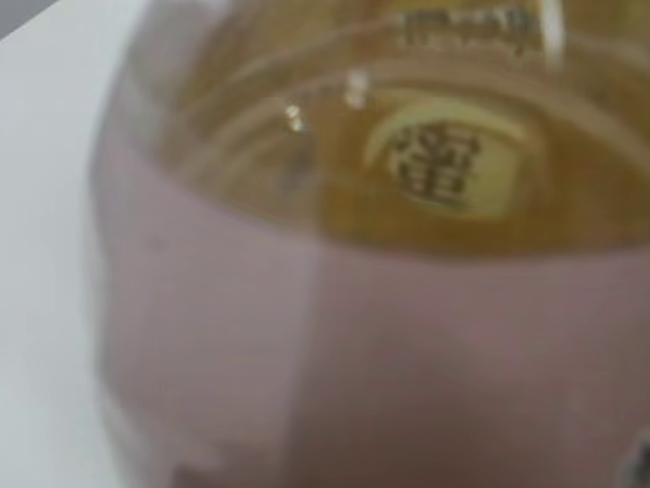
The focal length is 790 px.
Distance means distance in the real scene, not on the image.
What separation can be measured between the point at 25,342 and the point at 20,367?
1.1 cm

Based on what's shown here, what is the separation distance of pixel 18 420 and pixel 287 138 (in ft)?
0.47

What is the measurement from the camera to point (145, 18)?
415 millimetres

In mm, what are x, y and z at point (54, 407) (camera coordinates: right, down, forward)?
(-85, 52, 261)

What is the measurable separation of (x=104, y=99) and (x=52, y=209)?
0.07m

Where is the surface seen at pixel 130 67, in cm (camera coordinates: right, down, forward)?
(-9.2, -8.4, 39.0)

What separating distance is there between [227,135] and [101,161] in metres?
0.06

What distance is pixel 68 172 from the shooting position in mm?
347

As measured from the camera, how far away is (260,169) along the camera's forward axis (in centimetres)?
32.0

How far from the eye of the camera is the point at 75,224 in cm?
32.5

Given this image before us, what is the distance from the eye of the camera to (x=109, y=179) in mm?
341

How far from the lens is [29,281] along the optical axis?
1.003 ft

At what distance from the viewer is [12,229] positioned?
33.0 centimetres

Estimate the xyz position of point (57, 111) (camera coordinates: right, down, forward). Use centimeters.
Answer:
(-12.3, -6.1, 38.3)

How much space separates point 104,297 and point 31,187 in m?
0.07

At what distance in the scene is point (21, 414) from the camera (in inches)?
10.34

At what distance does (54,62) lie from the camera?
41.6 centimetres
